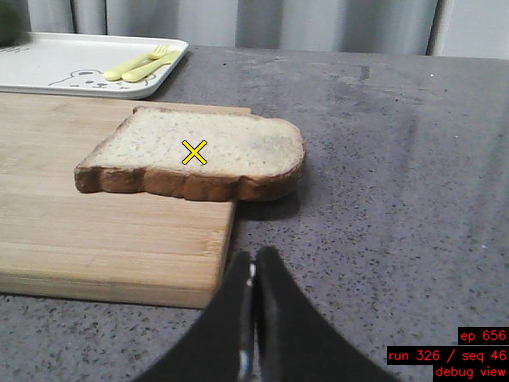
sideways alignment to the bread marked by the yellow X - Left: 4.3 cm.
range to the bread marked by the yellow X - 28.4 cm.
